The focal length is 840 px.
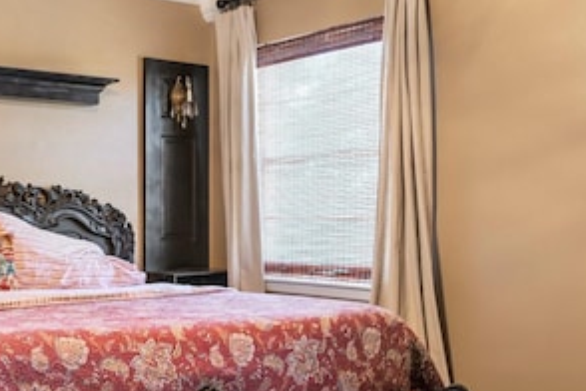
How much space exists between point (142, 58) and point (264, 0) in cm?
80

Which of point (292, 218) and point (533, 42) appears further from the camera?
point (292, 218)

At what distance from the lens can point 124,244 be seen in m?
4.77

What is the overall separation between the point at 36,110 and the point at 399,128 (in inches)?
76.9

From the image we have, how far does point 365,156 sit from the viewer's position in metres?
4.48

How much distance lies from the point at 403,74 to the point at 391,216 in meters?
0.68

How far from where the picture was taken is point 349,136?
4.57 m

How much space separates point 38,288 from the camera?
148 inches

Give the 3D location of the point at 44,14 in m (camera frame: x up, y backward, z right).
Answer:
(1.01, -4.60, -1.39)

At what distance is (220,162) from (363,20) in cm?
136

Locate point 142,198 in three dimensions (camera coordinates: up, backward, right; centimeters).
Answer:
(-2, -498, -91)

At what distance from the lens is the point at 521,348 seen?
380 cm

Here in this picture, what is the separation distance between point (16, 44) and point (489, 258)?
2680 mm

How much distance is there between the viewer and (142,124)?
501 centimetres

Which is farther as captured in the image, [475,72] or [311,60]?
[311,60]

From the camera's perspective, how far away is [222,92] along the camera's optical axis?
5213 mm

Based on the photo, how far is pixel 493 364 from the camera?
3.90m

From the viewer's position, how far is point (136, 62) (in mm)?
5016

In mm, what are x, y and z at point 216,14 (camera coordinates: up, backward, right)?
(1138, -5343, -492)

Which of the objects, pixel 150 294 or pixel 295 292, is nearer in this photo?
pixel 150 294

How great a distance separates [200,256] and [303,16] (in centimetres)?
158
